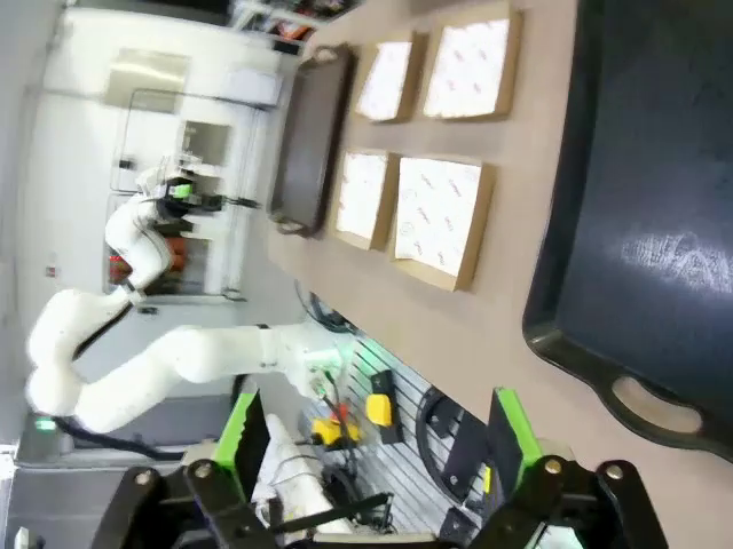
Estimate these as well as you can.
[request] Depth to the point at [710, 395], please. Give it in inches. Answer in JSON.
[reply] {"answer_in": 8.9}
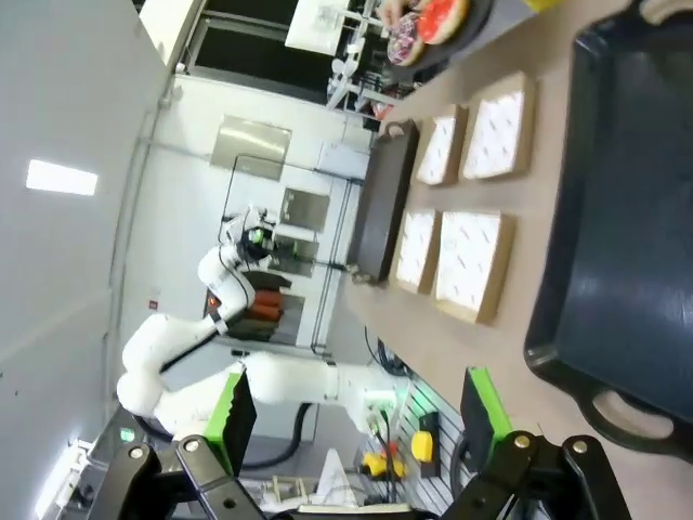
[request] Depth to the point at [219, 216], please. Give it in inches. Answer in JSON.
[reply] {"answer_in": 159.1}
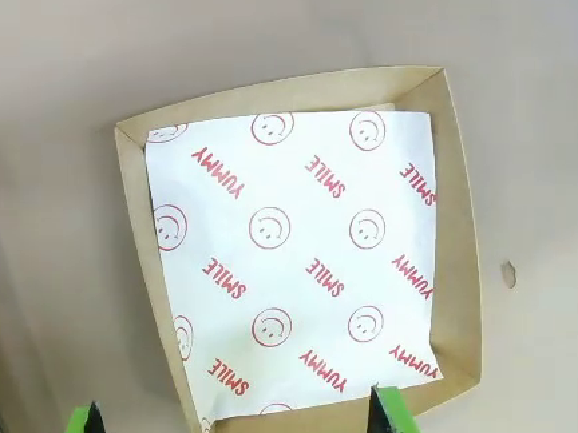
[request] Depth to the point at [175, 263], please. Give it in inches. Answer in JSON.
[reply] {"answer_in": 7.4}
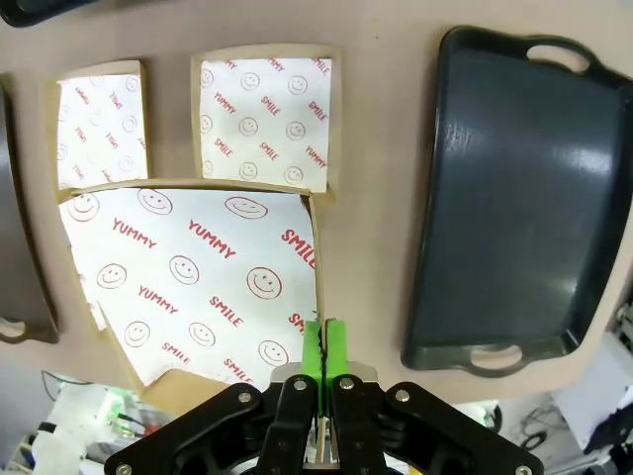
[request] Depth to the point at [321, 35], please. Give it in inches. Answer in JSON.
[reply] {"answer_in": 11.5}
